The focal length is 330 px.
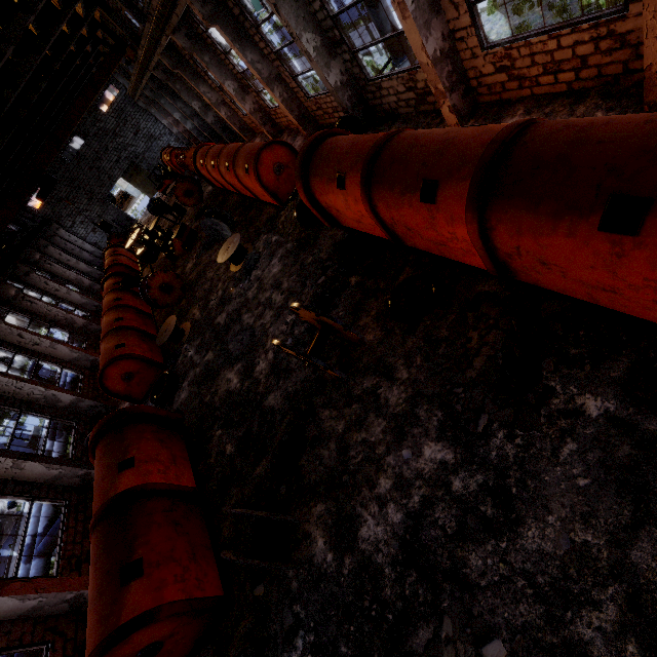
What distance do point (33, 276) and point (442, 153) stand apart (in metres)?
28.9

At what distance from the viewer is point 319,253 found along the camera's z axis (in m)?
11.0

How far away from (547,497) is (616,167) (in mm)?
4249

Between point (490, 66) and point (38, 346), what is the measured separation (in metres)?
22.9

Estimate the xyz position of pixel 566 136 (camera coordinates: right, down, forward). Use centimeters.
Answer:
(313, -254, 433)

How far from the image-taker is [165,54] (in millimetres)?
18844

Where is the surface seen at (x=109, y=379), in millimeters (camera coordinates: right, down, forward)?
(-9179, 2128, 13758)

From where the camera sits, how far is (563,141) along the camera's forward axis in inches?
170

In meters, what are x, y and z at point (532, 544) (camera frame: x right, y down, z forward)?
(2.74, 2.91, 4.42)

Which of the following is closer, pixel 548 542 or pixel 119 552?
pixel 548 542

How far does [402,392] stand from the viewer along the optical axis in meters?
6.70

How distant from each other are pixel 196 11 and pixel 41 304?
18667 millimetres

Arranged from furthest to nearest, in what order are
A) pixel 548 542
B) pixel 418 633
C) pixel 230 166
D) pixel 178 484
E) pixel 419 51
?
1. pixel 230 166
2. pixel 178 484
3. pixel 419 51
4. pixel 418 633
5. pixel 548 542

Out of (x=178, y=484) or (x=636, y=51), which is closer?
(x=636, y=51)

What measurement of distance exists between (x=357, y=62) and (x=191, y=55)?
13.9 m

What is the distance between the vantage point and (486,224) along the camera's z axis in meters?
5.29

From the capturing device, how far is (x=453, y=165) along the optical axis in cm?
555

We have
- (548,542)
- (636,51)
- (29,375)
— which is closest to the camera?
(548,542)

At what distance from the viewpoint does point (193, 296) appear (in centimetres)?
1683

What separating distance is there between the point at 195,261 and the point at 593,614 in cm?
2024

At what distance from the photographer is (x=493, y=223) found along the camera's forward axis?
5172 mm

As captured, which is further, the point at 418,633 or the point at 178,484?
the point at 178,484

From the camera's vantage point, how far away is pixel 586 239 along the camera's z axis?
13.6 feet
